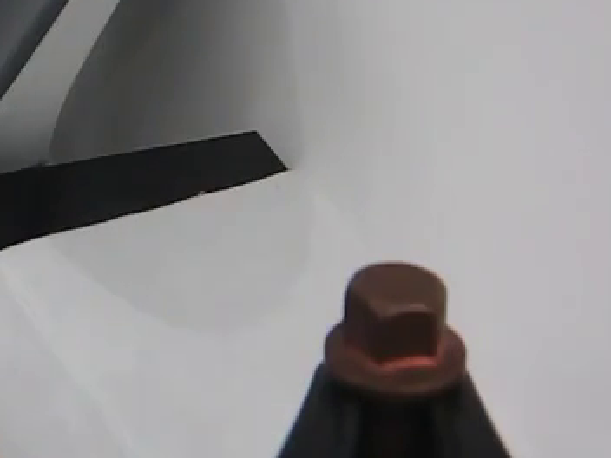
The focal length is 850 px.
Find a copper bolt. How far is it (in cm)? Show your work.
Position in the image: (394, 346)
Endpoints: (394, 264), (394, 394)
Size in the image = 394 - 264 = 130 px
True size: about 1.6 cm
Depth = focal length * true size / size in the image = 850 * 1.6 / 130 = 10.5 cm
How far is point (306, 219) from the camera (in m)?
0.659
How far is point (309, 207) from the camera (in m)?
0.672
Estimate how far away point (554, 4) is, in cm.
51.8
